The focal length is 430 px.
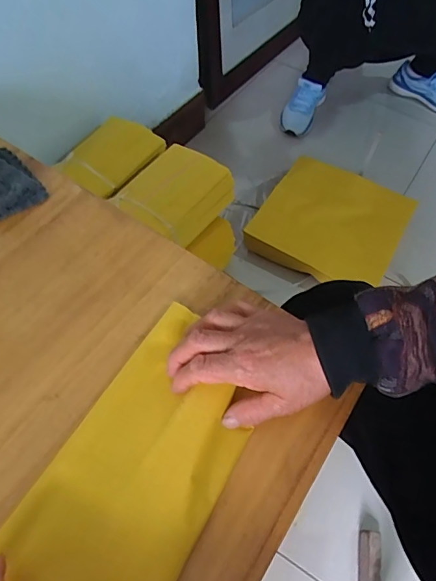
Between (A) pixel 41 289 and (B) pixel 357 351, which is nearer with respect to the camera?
(B) pixel 357 351

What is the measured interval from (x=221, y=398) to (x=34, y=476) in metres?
0.150

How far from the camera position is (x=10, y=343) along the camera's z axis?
40.5 centimetres

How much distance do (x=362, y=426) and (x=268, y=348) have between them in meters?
0.167

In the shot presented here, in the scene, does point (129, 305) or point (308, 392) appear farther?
point (129, 305)

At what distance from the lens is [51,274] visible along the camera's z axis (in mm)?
441

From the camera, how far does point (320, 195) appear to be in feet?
3.202

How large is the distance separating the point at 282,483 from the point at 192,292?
7.36 inches

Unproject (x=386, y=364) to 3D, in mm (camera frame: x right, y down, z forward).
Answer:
(123, 53, 306)

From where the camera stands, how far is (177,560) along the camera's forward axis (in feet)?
1.035

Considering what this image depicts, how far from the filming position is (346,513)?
73.6cm

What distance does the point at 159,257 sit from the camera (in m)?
0.449

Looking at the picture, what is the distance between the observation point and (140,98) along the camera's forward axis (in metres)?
0.987

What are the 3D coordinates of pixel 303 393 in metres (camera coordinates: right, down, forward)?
(0.066, 0.078, 0.329)

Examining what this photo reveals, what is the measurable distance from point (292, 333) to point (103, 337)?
0.573 feet

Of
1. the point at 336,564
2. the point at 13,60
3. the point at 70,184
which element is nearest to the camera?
the point at 70,184

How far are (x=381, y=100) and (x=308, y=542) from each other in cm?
120.0

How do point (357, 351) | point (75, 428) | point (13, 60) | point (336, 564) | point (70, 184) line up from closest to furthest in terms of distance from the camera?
point (357, 351), point (75, 428), point (70, 184), point (336, 564), point (13, 60)

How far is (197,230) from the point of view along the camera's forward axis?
0.807 metres

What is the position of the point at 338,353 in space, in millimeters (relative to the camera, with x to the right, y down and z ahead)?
(92, 48, 322)

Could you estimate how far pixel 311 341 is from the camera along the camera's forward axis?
12.99 inches

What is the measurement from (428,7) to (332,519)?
108.8 centimetres

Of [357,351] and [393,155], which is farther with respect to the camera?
[393,155]
